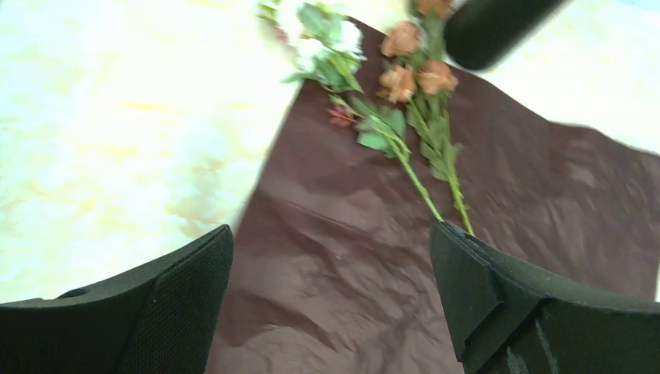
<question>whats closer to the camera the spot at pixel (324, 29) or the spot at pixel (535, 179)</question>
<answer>the spot at pixel (324, 29)</answer>
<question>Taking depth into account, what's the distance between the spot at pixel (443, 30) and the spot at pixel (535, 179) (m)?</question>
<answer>0.239m</answer>
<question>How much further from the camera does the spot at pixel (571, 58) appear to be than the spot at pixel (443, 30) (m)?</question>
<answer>0.074m</answer>
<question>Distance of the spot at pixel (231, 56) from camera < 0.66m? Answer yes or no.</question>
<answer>yes</answer>
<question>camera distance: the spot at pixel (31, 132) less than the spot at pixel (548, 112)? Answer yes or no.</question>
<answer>yes</answer>
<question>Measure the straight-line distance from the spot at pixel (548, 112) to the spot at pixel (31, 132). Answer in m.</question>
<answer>0.634m</answer>
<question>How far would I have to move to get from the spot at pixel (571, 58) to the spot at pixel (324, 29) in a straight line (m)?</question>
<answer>0.432m</answer>
